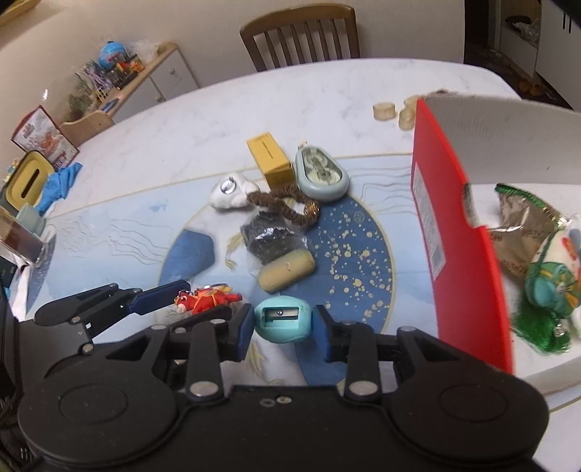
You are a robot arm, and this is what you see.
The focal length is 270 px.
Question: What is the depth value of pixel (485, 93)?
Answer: ~30.5 cm.

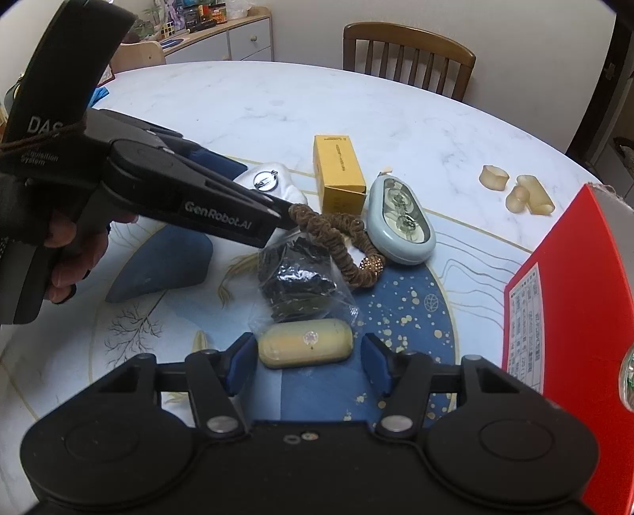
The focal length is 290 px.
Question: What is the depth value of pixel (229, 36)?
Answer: ~71.2 cm.

